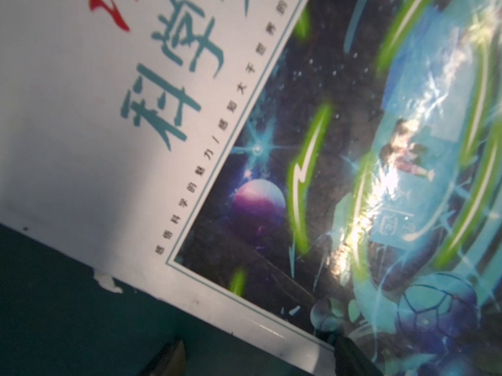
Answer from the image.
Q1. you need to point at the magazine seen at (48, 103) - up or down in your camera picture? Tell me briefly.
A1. Camera frame says up.

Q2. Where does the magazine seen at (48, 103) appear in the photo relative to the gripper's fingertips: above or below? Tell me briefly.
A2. In the photo, the magazine seen at (48, 103) is above the gripper's fingertips.

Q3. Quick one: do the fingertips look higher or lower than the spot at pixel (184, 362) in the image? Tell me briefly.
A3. In the image, the fingertips appear higher than the spot at pixel (184, 362).

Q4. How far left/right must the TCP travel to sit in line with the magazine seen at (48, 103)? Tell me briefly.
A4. Should be 2.7in left.

